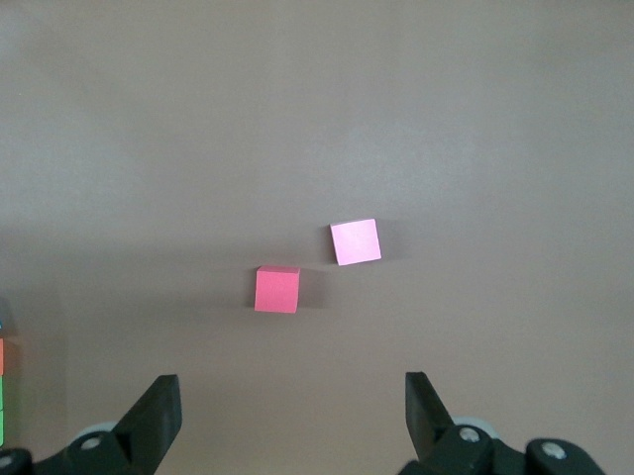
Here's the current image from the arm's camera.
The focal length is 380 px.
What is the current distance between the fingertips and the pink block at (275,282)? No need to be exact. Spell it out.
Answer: Forty centimetres.
